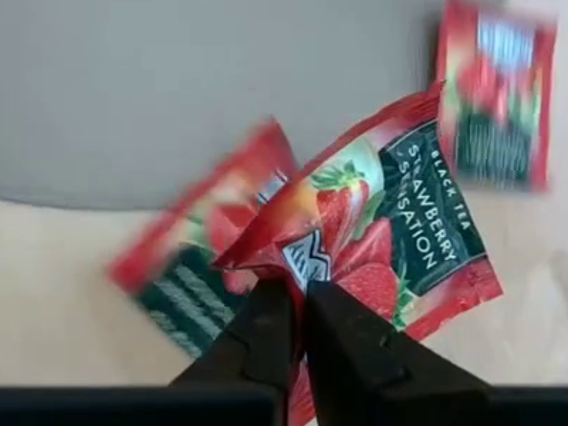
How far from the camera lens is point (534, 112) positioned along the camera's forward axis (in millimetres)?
199

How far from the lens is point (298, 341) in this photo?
0.091m

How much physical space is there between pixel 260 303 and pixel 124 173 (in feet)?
0.267

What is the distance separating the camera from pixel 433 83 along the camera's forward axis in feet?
0.613

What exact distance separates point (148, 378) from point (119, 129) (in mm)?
81

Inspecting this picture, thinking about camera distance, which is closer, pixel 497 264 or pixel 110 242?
pixel 110 242

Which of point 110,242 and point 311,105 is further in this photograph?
point 311,105

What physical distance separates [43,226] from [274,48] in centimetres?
10.0

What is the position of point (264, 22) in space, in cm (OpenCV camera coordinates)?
(-0.7, -6.9, 16.6)

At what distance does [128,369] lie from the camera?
14.3 cm

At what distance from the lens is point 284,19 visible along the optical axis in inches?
6.66

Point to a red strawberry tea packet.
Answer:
(396,217)

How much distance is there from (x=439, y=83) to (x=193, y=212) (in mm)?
110

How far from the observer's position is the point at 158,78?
15.2 centimetres

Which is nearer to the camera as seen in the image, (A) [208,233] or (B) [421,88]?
(A) [208,233]

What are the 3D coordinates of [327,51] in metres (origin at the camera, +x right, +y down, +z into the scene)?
(0.016, -0.060, 0.174)

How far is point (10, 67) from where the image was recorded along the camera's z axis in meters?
0.137

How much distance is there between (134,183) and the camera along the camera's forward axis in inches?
5.79
